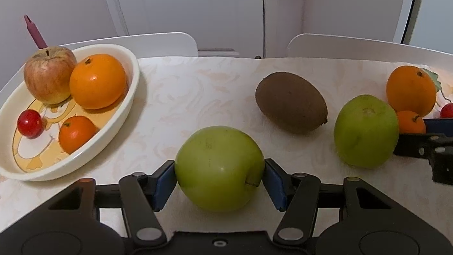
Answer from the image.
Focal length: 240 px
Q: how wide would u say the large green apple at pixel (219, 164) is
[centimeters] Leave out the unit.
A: 4.9
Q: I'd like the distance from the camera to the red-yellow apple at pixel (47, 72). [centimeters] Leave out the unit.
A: 20.6
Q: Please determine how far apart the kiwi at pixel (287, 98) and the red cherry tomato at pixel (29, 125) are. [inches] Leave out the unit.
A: 10.2
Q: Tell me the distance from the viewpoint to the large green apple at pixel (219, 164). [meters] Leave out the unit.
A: 0.123
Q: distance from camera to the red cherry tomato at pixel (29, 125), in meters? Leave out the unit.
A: 0.197
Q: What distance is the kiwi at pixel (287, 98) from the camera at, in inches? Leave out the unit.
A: 7.2
